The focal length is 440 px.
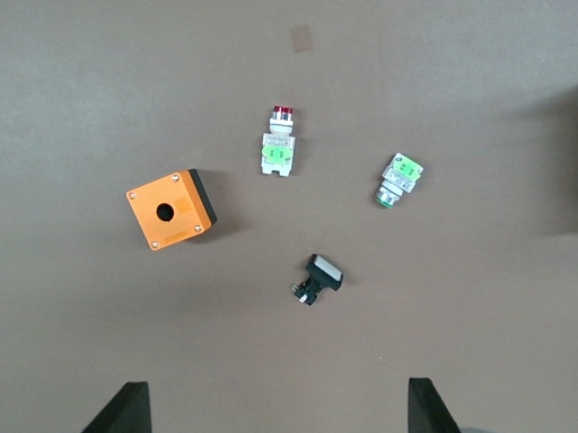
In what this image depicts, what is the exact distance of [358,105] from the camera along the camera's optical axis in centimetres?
54.0

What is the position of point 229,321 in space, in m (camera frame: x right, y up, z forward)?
(-0.082, -0.147, 0.610)

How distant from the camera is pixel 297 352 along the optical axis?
610 mm

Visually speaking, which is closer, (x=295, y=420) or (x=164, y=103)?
(x=164, y=103)

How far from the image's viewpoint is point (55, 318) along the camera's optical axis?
63.1 centimetres

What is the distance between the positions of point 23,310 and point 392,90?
1.934ft

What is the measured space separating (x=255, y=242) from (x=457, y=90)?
0.319m

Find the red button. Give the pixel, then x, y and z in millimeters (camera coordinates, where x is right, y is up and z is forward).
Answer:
[278,147], at (-12, 83, 531)

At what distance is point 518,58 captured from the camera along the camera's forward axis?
0.513m

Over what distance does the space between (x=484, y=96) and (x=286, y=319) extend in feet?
1.266

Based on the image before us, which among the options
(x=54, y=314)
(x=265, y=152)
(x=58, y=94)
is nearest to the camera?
(x=265, y=152)

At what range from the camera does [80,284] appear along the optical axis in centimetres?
61.8

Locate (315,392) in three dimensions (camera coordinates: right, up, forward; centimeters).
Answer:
(3.8, -25.3, 62.0)

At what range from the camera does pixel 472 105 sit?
0.528 meters

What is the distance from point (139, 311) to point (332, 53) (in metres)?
0.431

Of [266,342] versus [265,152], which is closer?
[265,152]

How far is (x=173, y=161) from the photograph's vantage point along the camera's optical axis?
57.3 centimetres

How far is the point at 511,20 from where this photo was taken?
1.661 feet
